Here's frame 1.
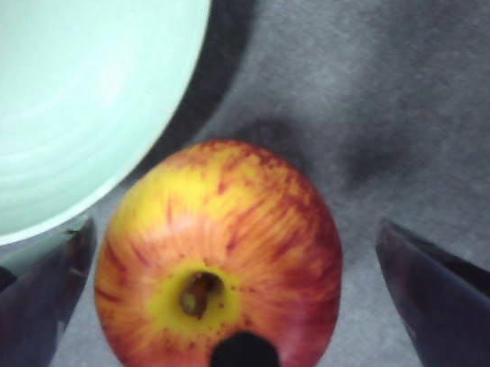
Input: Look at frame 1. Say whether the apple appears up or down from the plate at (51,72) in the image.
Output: Down
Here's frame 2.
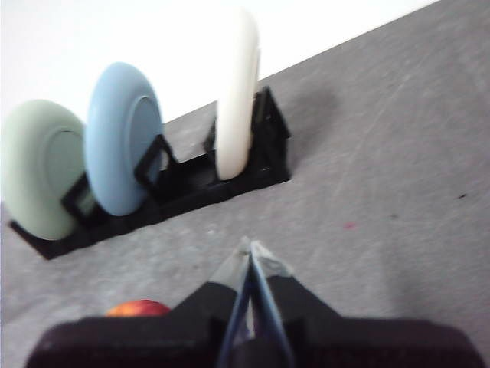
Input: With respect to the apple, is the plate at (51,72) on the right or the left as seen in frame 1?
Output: Left
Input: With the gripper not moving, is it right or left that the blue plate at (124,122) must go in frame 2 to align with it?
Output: Right
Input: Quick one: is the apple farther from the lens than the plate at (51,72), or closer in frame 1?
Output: Closer
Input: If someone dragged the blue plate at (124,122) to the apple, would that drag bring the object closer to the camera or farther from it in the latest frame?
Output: Closer
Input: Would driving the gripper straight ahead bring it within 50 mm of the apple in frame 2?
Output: Nope
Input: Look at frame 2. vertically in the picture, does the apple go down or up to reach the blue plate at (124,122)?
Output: Up
